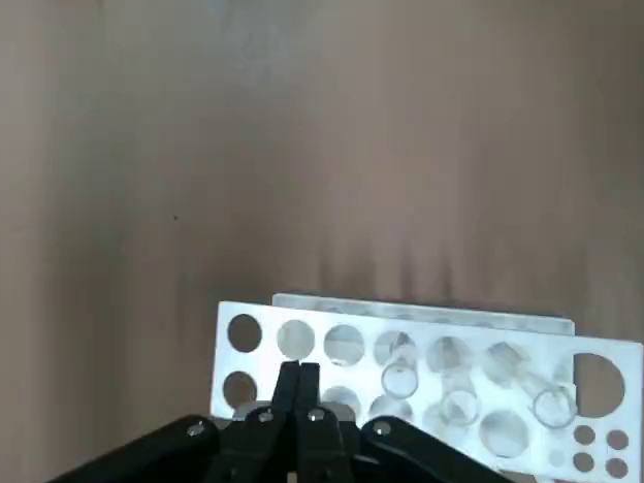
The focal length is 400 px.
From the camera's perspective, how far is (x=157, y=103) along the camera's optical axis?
0.379 m

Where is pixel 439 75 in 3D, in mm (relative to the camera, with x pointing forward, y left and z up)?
(312, -92, 130)

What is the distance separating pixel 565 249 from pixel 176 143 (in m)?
0.333

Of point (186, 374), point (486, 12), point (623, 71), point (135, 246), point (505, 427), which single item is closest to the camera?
point (505, 427)

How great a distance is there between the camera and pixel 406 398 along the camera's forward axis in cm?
22.1

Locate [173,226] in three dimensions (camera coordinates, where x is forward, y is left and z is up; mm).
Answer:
(364, 135, 14)

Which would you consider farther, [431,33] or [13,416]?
[13,416]

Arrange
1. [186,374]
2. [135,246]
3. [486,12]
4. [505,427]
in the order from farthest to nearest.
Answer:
[135,246] > [186,374] > [486,12] > [505,427]

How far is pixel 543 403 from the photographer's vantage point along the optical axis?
202 millimetres

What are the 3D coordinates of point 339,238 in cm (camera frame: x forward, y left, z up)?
(32.2, -1.4, 0.2)

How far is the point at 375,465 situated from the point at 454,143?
25.9 centimetres

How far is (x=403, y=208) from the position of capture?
12.26 inches

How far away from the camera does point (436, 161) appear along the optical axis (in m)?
0.308

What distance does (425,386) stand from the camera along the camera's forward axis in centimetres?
22.2

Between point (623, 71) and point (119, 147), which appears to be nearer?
point (623, 71)

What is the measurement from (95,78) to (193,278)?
0.233 m

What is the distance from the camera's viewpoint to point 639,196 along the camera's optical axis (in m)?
0.270

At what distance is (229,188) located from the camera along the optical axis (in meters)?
0.352

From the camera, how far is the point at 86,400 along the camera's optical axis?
374 mm

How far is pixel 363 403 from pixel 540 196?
192 mm

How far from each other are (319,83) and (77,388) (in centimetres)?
35.9

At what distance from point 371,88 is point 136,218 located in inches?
9.56

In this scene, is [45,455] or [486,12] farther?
[45,455]
